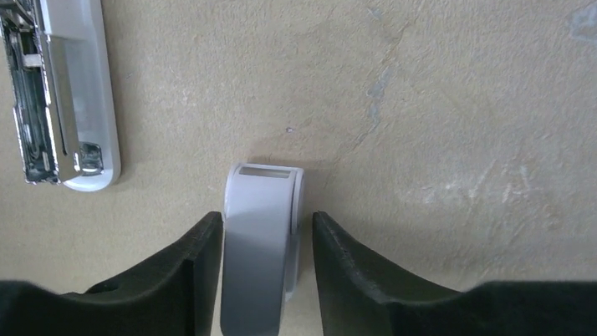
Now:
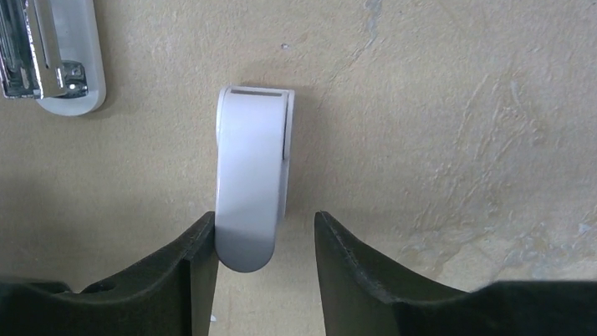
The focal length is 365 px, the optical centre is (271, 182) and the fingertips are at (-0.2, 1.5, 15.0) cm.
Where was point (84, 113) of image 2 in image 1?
[99, 189]
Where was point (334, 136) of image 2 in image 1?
[339, 215]
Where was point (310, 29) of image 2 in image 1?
[314, 114]
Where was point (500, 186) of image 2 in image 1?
[514, 271]
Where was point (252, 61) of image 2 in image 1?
[258, 143]
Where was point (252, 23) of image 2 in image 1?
[257, 108]
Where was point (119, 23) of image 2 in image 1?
[134, 107]
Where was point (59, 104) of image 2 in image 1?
[77, 181]
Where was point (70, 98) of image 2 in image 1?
[87, 176]
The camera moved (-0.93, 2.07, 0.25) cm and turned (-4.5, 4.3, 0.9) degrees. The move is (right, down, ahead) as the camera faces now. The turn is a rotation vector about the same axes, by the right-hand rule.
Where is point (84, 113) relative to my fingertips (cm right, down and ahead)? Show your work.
In image 1: (99, 189)
Lens distortion: small
Corrected for the turn = (99, 189) rotated by (4.5, -4.3, -0.9) degrees = (64, 163)
Parallax in y = 163 − 113 = 50 px
Pixels from centre = 163 − 182 = -19 px
Depth = (focal length × move down − pixels from centre × move ahead) ÷ parallax = (365 × 2.07 − (-19) × 0.25) ÷ 50 = (755.55 − (-4.75)) ÷ 50 = 760.3 ÷ 50 = 15.2 cm
Right of the camera = (x − centre x) × depth ÷ focal length = (84 − 271) × 15.2 ÷ 365 = -7.8 cm
Down from the camera = (y − centre y) × depth ÷ focal length = (113 − 182) × 15.2 ÷ 365 = -2.9 cm
Offset = (right, down, depth) − fingertips = (-7.8, -2.9, 15.2) − (-0.2, 1.5, 15.0) = (-7.6, -4.4, 0.2) cm
If I closed now, would that point be between the fingertips? no
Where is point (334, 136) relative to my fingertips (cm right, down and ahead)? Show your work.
In image 1: (339, 215)
Lens distortion: small
Corrected for the turn = (339, 215) rotated by (4.5, -4.3, -0.9) degrees = (311, 185)
Parallax in y = 185 − 136 = 49 px
Pixels from centre = 185 − 182 = 3 px
Depth = (focal length × move down − pixels from centre × move ahead) ÷ parallax = (365 × 2.07 − 3 × 0.25) ÷ 49 = (755.55 − 0.75) ÷ 49 = 754.8 ÷ 49 = 15.4 cm
Right of the camera = (x − centre x) × depth ÷ focal length = (334 − 271) × 15.4 ÷ 365 = 2.7 cm
Down from the camera = (y − centre y) × depth ÷ focal length = (136 − 182) × 15.4 ÷ 365 = -1.9 cm
Offset = (right, down, depth) − fingertips = (2.7, -1.9, 15.4) − (-0.2, 1.5, 15.0) = (2.9, -3.4, 0.4) cm
If I closed now, would that point be between the fingertips? no
